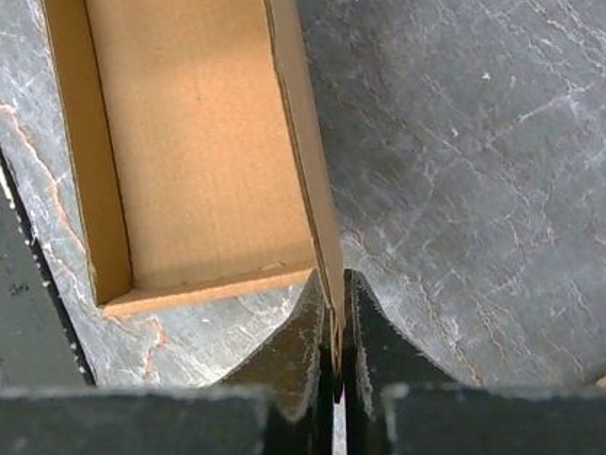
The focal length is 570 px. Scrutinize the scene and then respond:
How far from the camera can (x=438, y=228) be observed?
0.779 ft

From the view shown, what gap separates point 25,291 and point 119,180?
9.4 centimetres

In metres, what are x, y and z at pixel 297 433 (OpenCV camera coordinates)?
(0.000, 0.016, 0.044)

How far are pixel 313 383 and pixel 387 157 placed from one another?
0.172 metres

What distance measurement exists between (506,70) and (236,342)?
166mm

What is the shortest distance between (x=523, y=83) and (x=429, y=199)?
0.202ft

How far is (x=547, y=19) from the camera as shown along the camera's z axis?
222 millimetres

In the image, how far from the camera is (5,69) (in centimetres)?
27.6

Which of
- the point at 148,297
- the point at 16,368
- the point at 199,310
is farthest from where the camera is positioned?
the point at 16,368

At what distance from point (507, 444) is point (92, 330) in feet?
0.886

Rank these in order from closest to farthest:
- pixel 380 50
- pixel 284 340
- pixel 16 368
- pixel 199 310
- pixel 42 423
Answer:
1. pixel 42 423
2. pixel 284 340
3. pixel 380 50
4. pixel 199 310
5. pixel 16 368

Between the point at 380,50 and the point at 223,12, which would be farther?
the point at 380,50

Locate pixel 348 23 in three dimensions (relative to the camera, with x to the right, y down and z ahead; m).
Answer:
(0.019, -0.087, 0.239)

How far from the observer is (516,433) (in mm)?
32

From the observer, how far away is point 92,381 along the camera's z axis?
27.7 cm

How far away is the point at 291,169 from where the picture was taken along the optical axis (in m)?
0.215

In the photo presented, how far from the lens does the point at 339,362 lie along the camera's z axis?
0.303 feet

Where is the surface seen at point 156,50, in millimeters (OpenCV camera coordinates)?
(-56, -69, 222)

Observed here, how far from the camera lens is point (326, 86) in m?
0.243

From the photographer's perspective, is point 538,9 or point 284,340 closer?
point 284,340

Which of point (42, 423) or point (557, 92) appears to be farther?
point (557, 92)

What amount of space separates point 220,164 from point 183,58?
4.3 cm

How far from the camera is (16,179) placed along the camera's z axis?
0.913 feet
